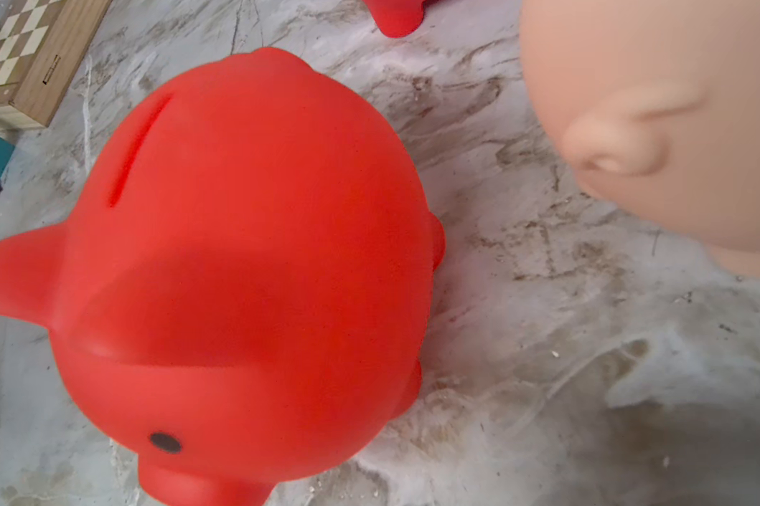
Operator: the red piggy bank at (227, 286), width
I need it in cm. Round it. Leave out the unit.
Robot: 10
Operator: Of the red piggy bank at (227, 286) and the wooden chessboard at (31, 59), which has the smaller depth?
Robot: red piggy bank
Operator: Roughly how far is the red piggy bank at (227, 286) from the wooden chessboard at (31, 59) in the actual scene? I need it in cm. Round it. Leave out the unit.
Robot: 42
